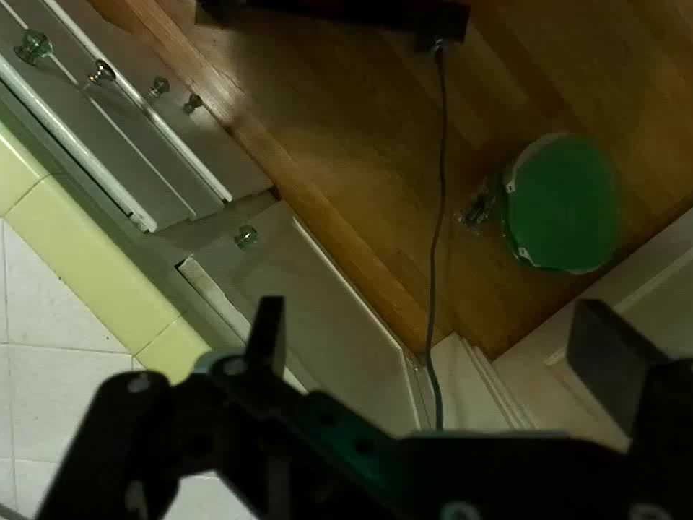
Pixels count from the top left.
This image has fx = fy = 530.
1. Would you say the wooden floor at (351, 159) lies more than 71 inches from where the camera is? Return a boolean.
false
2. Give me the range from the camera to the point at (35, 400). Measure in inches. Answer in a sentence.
From the viewpoint of this photo, the point at (35, 400) is 18.2 inches away.
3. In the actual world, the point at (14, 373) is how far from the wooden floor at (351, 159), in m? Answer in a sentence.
distance from the point at (14, 373) to the wooden floor at (351, 159) is roughly 0.671 metres
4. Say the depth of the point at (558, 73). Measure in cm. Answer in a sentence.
The distance between the lens and the point at (558, 73) is 93.0 centimetres.
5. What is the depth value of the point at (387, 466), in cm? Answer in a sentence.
Relative to the camera, the point at (387, 466) sits at a depth of 7.9 centimetres.
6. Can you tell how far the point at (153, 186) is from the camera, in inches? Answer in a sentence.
Relative to the camera, the point at (153, 186) sits at a depth of 21.9 inches.
